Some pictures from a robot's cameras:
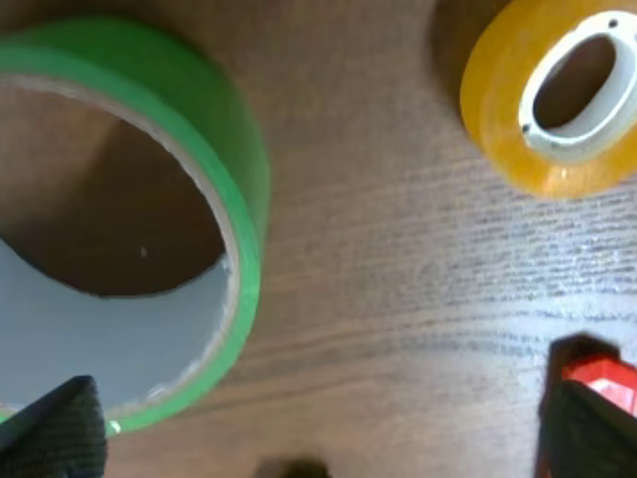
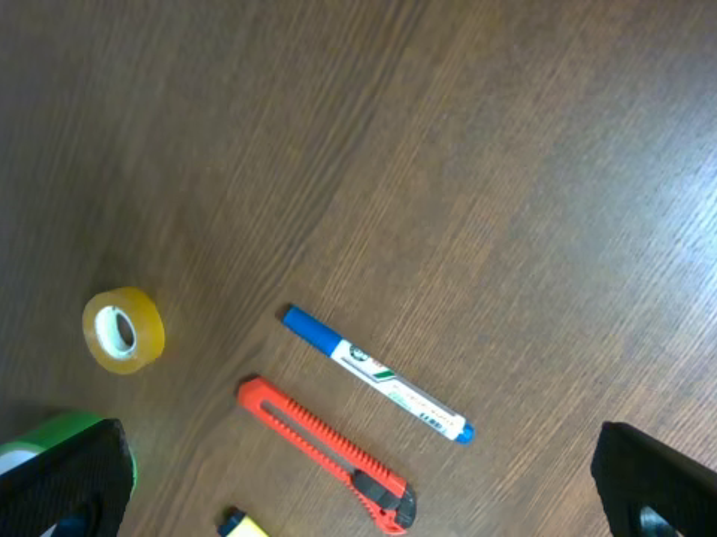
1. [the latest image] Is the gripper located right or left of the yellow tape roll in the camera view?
Right
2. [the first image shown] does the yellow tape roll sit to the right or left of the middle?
Right
